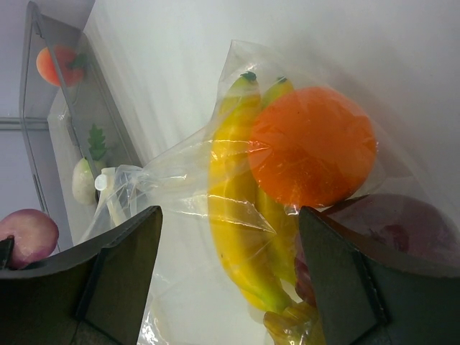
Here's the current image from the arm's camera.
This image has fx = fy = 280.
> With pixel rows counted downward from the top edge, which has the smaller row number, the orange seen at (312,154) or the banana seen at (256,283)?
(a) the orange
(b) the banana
(a)
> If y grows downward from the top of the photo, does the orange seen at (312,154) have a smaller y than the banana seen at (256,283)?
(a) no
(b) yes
(b)
